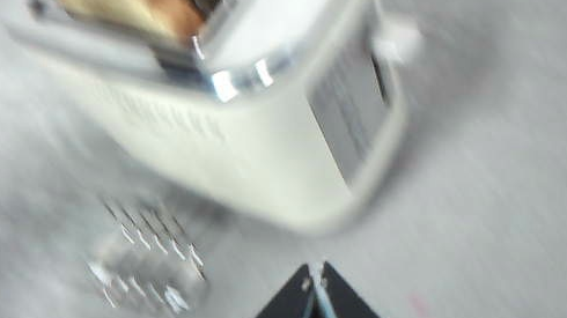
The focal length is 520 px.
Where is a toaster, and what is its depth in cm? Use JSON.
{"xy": [274, 115], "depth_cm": 28.1}
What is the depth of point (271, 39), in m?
0.272
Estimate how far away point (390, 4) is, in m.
0.524
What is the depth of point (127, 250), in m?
0.454
